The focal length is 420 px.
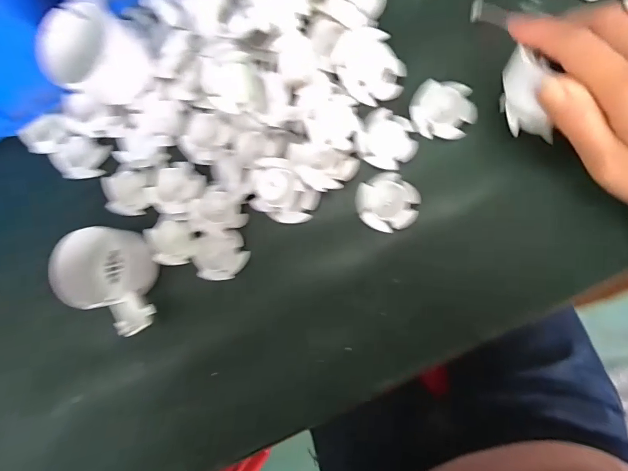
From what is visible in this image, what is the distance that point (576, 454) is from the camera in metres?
0.392

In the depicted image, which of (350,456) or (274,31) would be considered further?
(350,456)

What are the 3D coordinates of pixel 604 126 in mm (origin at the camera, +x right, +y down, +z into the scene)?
(153, -57, 219)

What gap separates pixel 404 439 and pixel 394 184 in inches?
14.69

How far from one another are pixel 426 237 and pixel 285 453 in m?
0.911

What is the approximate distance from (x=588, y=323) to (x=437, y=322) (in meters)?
0.890

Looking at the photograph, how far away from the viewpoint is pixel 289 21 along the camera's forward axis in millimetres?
302

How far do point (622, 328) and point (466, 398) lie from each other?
678 mm

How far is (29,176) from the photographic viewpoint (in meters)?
0.417

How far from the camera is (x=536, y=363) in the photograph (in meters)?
0.465

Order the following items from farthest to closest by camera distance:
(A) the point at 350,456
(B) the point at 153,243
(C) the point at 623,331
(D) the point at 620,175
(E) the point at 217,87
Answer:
(C) the point at 623,331 → (A) the point at 350,456 → (B) the point at 153,243 → (E) the point at 217,87 → (D) the point at 620,175

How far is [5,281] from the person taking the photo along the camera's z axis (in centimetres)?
39.8

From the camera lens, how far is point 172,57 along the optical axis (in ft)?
1.038

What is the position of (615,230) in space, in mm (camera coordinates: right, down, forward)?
(202, -4, 280)

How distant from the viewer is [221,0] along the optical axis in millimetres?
309

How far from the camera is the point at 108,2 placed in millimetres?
322

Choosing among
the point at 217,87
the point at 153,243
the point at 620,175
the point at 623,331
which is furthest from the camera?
the point at 623,331

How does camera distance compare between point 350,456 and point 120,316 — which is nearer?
point 120,316

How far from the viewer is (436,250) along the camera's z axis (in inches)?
12.22

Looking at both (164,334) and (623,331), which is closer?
(164,334)

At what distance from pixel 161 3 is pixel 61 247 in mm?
197

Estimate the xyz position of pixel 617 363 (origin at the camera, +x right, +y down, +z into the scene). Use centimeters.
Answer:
(70.2, 29.7, 96.2)

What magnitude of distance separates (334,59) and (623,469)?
0.440 metres
